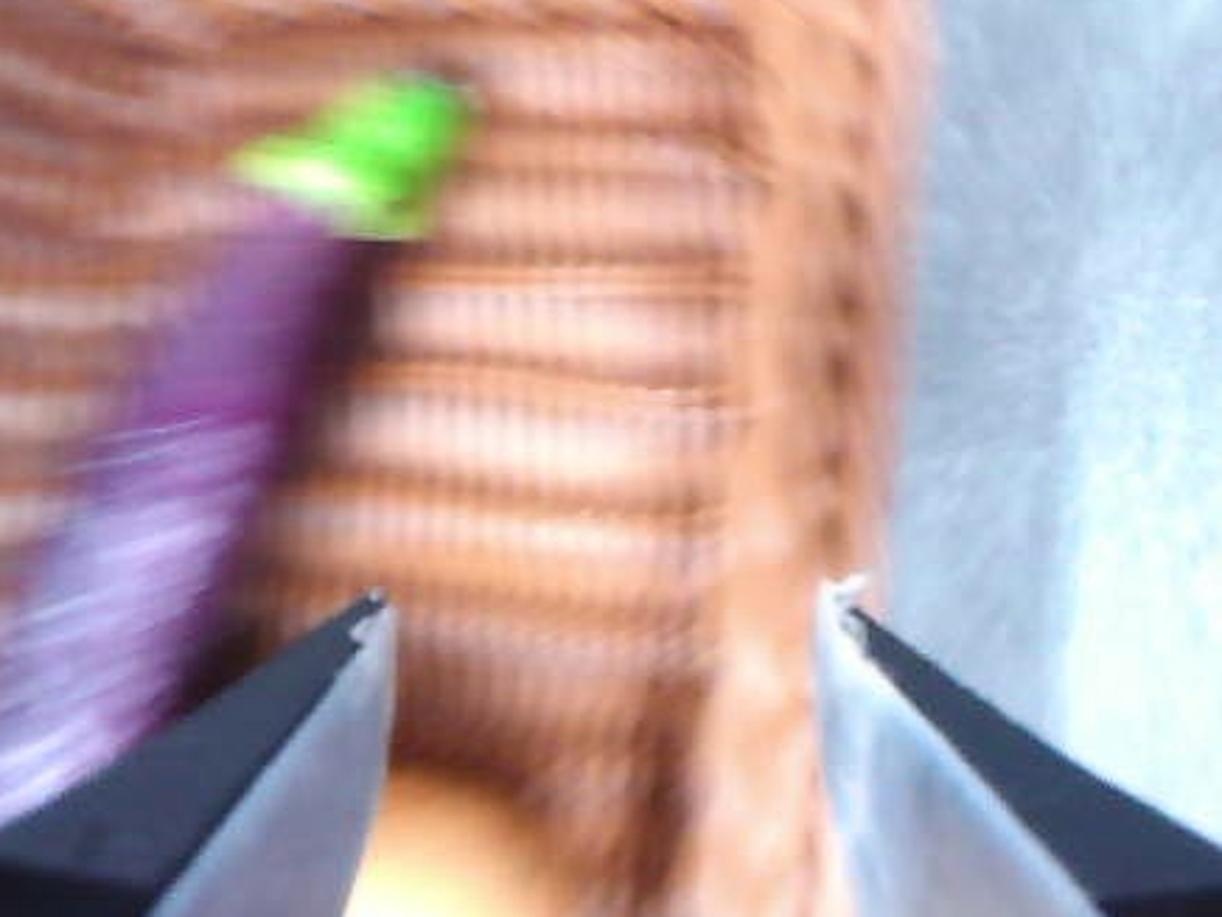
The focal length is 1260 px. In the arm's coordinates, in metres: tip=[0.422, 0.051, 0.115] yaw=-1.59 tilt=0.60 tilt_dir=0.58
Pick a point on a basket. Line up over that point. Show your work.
Basket: pixel (550, 273)
Where the gripper would land: (758, 597)
Offset right in the picture ≈ -0.048 m
Offset up in the picture ≈ 0.057 m
Picture right, in the arm's axes = (cos(yaw), sin(yaw)) = (cos(-1.59), sin(-1.59)) = (-0.019, -1.000)
Picture up, in the arm's axes = (-sin(yaw), cos(yaw)) = (1.000, -0.019)
Move = offset right * picture right + offset up * picture up = -0.048 * (-0.019, -1.000) + 0.057 * (1.000, -0.019) = (0.058, 0.047) m
Goal = tip + move = (0.422, 0.051) + (0.058, 0.047) = (0.480, 0.098) m
Distance to move = sqrt(0.058^2 + 0.047^2) = 0.075 m
Lined up to begin with (within 0.02 m)? 0.075 >= 0.02, so no
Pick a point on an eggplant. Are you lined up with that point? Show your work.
Eggplant: pixel (169, 500)
Where the gripper would land: (758, 597)
Offset right in the picture ≈ -0.096 m
Offset up in the picture ≈ 0.013 m
Picture right, in the arm's axes = (cos(yaw), sin(yaw)) = (cos(-1.59), sin(-1.59)) = (-0.019, -1.000)
Picture up, in the arm's axes = (-sin(yaw), cos(yaw)) = (1.000, -0.019)
Move = offset right * picture right + offset up * picture up = -0.096 * (-0.019, -1.000) + 0.013 * (1.000, -0.019) = (0.015, 0.096) m
Goal = tip + move = (0.422, 0.051) + (0.015, 0.096) = (0.437, 0.147) m
Distance to move = sqrt(0.015^2 + 0.096^2) = 0.097 m
Lined up (within 0.02 m)? 0.097 >= 0.02, so no
